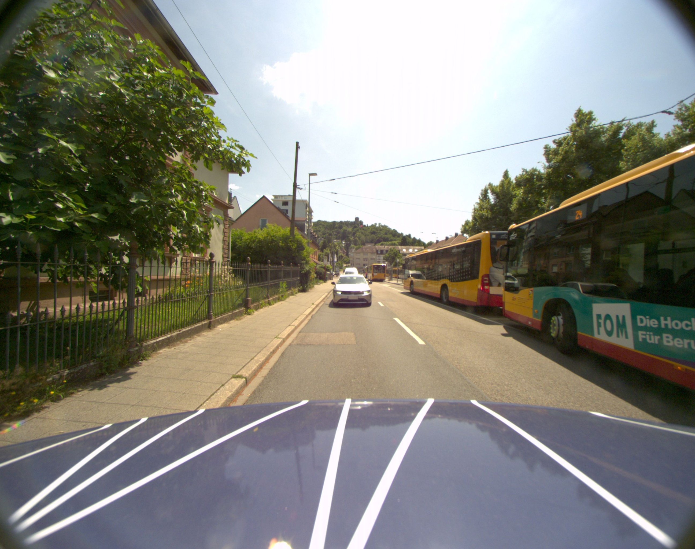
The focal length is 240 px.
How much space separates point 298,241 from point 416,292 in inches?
346

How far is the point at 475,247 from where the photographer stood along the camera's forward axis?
9.14 meters

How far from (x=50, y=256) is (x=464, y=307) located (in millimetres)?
11375

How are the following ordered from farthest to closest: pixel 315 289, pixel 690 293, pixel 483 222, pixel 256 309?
pixel 483 222
pixel 315 289
pixel 256 309
pixel 690 293

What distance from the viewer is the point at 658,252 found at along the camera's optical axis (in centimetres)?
527

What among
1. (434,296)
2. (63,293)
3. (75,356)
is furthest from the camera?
(434,296)

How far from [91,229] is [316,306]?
8.84 metres

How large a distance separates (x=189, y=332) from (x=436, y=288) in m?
11.1

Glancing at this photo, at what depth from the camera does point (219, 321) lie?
5.94 m

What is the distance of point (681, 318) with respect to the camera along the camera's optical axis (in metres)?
2.59

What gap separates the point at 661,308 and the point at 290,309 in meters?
9.28

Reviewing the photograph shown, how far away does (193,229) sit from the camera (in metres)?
3.76

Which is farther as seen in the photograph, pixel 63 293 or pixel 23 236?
pixel 63 293

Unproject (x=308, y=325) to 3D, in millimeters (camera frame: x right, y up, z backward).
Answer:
(-1242, -1500, -7544)

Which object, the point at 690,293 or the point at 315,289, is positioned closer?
the point at 690,293

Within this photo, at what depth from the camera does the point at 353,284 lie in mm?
11465

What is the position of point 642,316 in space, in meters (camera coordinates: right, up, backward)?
(3.62, -0.48, -3.02)

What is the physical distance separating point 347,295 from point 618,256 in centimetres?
849

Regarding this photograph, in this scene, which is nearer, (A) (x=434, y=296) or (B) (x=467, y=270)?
(B) (x=467, y=270)

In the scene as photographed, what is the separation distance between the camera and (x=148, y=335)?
4586mm

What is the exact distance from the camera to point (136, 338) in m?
3.75

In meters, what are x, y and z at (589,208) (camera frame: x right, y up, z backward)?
(3.90, 1.11, -3.96)

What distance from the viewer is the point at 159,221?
10.9ft
